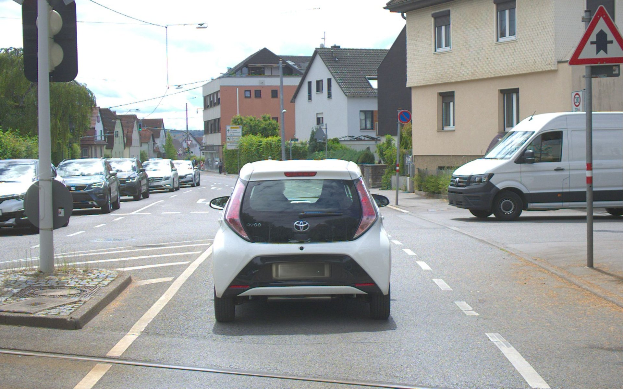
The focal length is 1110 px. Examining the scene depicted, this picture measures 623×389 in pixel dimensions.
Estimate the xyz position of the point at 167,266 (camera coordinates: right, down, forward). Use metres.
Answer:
(-1.91, 1.02, 14.93)

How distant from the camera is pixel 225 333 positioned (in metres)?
9.72

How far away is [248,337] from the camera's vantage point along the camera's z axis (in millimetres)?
9579

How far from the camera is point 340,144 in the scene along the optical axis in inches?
3031

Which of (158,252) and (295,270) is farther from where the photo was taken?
(158,252)

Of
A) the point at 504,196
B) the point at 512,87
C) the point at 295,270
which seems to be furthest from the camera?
the point at 512,87

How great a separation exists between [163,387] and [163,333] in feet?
7.11

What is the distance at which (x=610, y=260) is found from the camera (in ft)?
49.9

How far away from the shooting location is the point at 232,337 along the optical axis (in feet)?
31.4

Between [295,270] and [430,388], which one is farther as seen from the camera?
[295,270]

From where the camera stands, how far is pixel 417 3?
4029cm

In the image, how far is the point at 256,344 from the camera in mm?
9225

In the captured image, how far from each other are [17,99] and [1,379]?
164 feet

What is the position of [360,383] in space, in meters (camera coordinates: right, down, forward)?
(0.35, 1.33, 7.67)

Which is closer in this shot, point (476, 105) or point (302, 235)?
point (302, 235)

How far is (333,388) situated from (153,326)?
2.92 meters

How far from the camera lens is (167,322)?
1026cm

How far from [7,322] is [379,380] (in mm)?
3932

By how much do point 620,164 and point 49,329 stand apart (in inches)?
739

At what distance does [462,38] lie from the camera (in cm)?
3854

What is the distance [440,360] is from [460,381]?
0.69 m

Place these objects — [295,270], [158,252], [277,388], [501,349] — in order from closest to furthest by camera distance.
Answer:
[277,388] → [501,349] → [295,270] → [158,252]

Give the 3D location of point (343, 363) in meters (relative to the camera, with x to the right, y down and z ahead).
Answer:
(0.25, 1.29, 8.34)
